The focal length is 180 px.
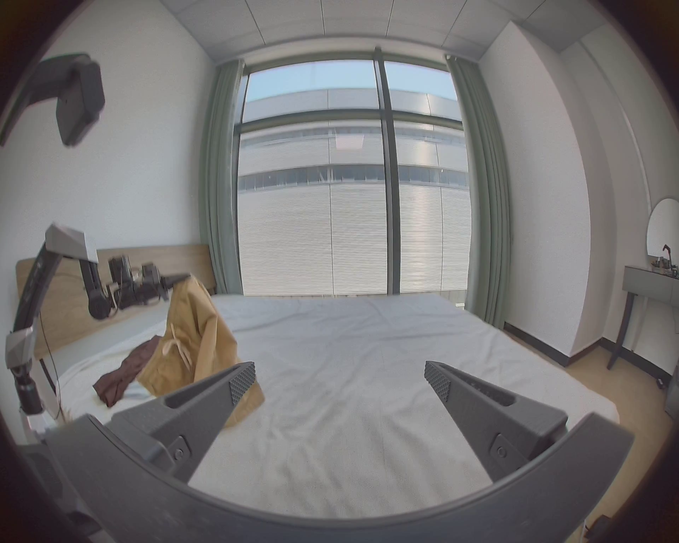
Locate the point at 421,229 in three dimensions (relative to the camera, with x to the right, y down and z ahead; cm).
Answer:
(69.8, -35.8, 145.0)

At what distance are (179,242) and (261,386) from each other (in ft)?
4.526

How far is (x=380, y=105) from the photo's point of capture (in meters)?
1.326

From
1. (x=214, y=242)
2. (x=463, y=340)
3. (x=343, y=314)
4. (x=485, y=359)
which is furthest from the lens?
(x=214, y=242)

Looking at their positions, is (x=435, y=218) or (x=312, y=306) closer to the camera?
(x=312, y=306)

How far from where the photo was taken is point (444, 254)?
1464mm

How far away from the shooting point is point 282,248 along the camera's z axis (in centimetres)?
158.1

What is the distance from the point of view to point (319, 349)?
714 millimetres

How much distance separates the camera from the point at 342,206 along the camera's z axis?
1539mm

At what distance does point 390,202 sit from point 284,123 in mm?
1269

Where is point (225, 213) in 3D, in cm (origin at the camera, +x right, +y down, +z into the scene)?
(-96.8, -49.7, 137.0)

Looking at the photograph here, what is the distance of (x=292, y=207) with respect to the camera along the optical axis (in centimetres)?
154.3

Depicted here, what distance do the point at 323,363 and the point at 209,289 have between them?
1.365m

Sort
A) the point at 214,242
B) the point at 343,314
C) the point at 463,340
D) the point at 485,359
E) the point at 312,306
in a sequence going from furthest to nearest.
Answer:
the point at 214,242 > the point at 312,306 > the point at 343,314 > the point at 463,340 > the point at 485,359

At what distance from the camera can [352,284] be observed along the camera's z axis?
1.615m

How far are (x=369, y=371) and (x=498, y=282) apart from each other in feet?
4.975

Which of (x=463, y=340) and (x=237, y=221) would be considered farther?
(x=237, y=221)

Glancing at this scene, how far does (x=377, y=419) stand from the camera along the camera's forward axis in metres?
0.369

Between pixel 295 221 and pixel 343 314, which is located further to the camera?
pixel 295 221

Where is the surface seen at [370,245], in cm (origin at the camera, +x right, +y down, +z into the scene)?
(27.0, -23.1, 158.0)

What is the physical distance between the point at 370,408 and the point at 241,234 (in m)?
1.685

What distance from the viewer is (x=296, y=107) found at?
55.24 inches

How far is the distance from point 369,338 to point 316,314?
0.405 m
